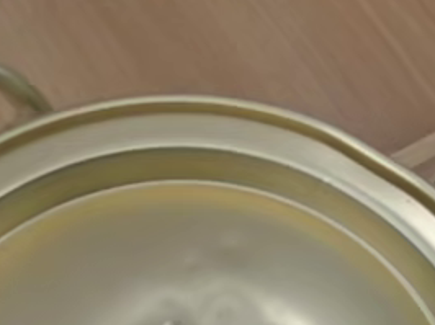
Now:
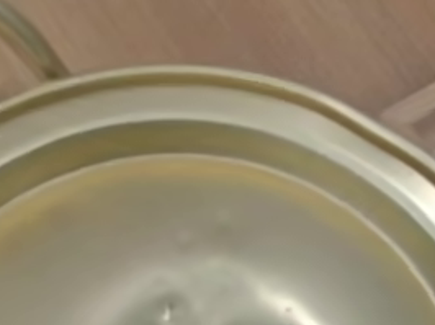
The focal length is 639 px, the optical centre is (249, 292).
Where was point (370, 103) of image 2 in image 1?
hidden
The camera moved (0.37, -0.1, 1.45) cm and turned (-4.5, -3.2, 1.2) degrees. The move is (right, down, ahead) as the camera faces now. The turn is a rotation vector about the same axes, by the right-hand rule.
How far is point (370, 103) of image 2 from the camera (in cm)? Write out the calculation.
Same point in image 1: hidden, so can't triangulate
Estimated depth ≈ 23.2 cm
